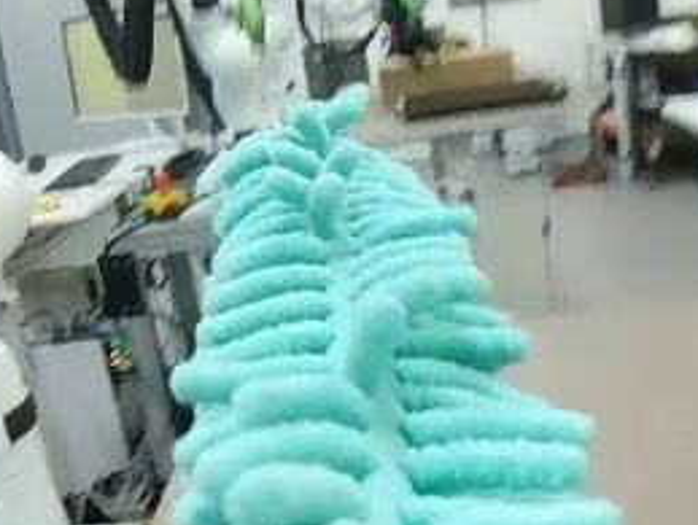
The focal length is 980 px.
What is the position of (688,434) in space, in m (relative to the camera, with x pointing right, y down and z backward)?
(0.240, 0.121, -0.652)

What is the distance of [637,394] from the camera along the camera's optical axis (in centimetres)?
73.0

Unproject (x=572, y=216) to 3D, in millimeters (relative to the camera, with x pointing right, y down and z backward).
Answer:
(1046, -218, -4474)

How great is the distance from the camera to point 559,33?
6.208 metres

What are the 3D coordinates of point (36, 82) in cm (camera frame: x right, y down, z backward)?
(-195.4, -114.0, -582.0)

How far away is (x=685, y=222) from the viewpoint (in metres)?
4.173

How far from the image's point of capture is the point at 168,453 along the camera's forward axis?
7.459 ft

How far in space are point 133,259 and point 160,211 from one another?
127 millimetres

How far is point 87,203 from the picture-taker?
87.46 inches

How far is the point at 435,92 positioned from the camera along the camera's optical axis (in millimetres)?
2241

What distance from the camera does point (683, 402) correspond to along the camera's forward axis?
705 millimetres

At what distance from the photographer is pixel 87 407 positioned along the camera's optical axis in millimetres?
2359

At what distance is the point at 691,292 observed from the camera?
332.3 cm
